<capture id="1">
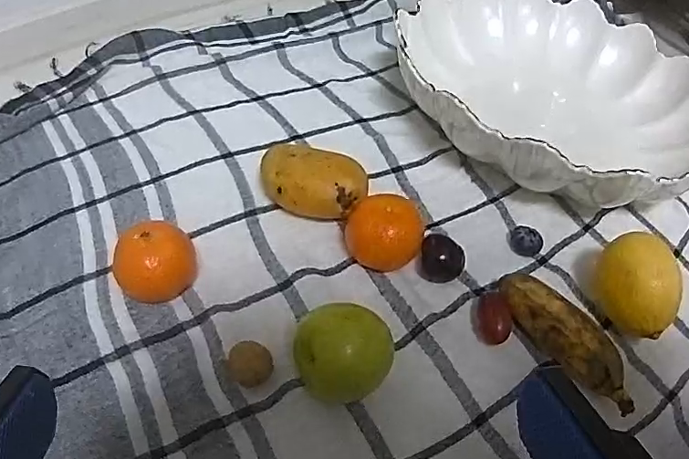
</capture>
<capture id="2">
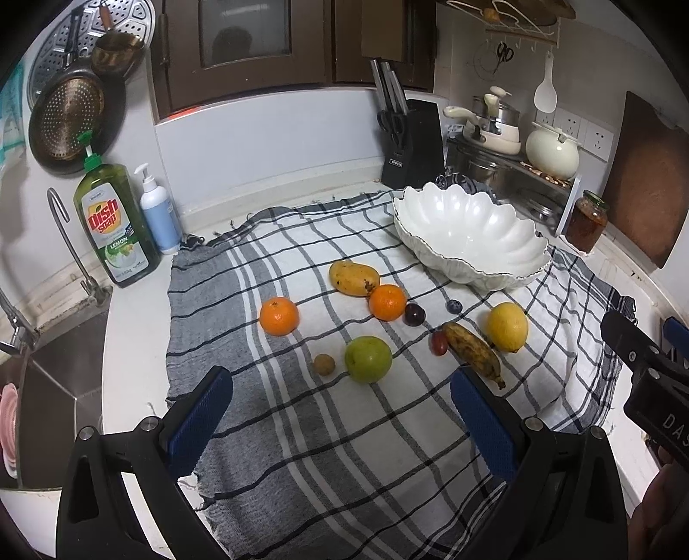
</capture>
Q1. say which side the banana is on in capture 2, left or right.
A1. right

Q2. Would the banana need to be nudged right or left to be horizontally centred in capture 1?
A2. left

